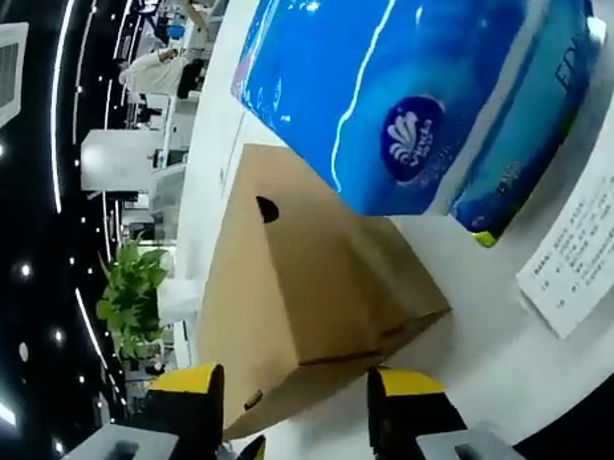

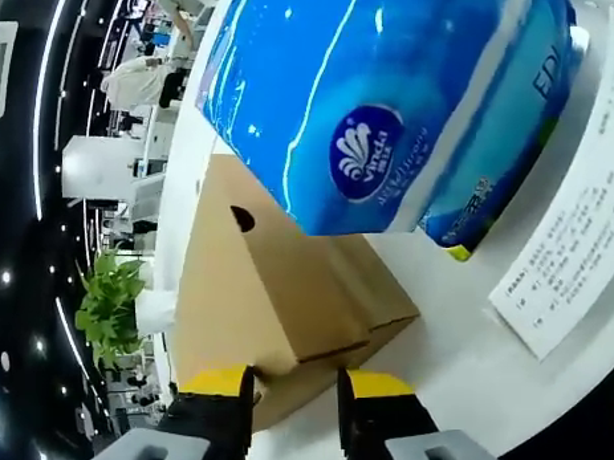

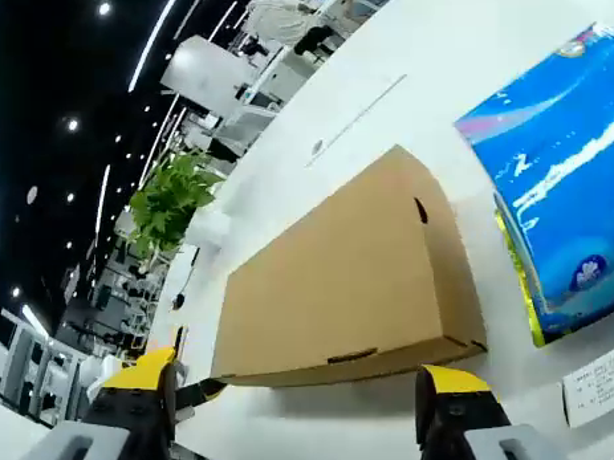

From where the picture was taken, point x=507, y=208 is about 9.0 cm away.
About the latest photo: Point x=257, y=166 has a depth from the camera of 95.4 cm.
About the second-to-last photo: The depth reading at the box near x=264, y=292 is 11.8 cm.
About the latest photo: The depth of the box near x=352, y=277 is 18.7 cm.
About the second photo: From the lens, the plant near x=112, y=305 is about 62.6 cm away.
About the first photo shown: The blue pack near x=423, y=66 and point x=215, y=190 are 62.4 cm apart.
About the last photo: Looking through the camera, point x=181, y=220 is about 76.1 cm away.
